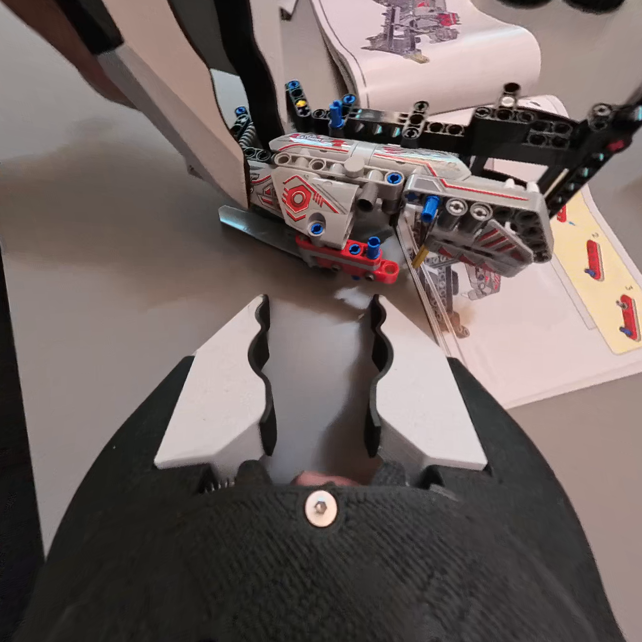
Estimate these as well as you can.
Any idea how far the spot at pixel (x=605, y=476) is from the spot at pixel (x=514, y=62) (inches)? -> 10.1
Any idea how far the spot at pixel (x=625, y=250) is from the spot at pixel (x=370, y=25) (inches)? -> 9.5
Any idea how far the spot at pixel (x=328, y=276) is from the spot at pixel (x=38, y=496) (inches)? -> 7.1
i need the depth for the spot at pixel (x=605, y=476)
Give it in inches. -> 5.2
